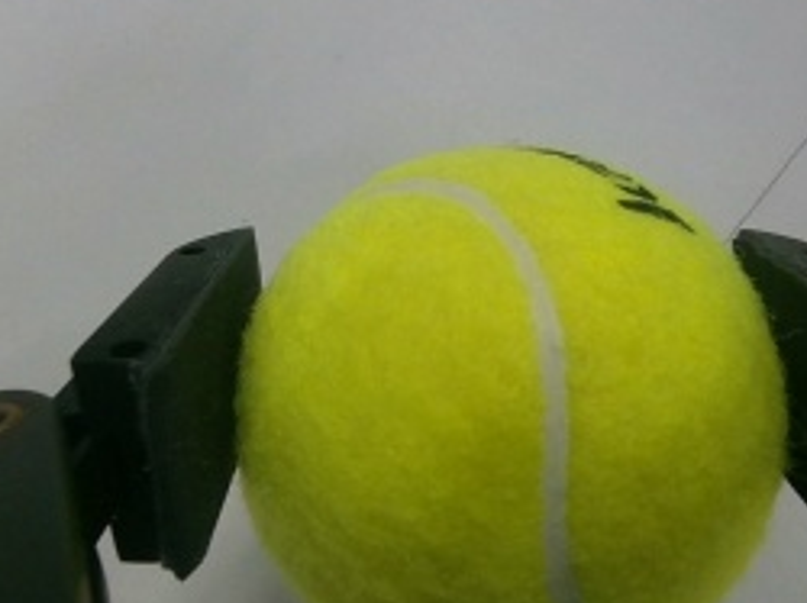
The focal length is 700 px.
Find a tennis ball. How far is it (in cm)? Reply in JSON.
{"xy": [511, 401], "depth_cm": 7.1}
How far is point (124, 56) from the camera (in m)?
0.161
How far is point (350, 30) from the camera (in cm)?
16.9
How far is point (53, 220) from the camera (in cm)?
14.8
